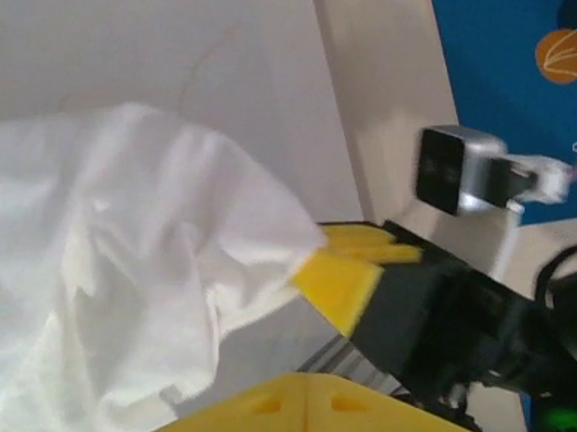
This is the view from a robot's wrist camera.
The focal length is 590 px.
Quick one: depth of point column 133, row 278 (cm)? 23.4 centimetres
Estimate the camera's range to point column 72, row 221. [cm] 22.9 centimetres
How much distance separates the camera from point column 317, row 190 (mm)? 647 millimetres
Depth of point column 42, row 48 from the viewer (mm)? 367 millimetres
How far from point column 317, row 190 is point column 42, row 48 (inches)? 13.6 inches
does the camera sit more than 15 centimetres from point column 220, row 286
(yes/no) yes
